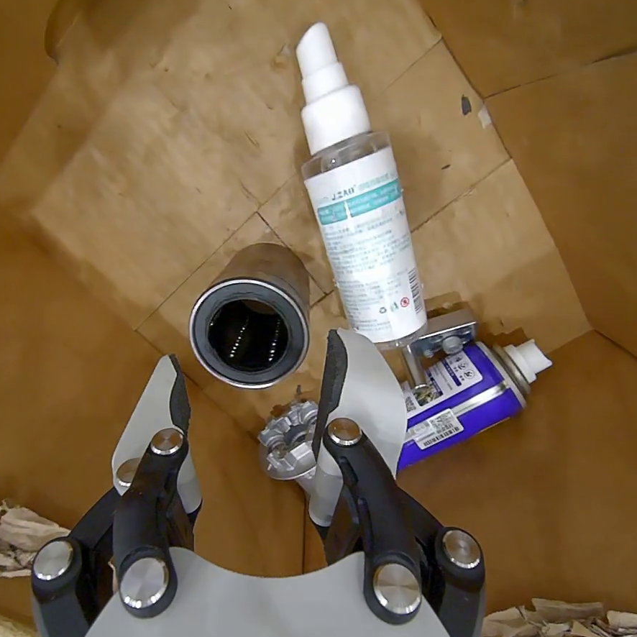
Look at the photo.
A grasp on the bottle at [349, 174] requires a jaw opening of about four centimetres.
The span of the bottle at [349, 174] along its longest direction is fourteen centimetres.
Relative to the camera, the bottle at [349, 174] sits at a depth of fourteen centimetres.
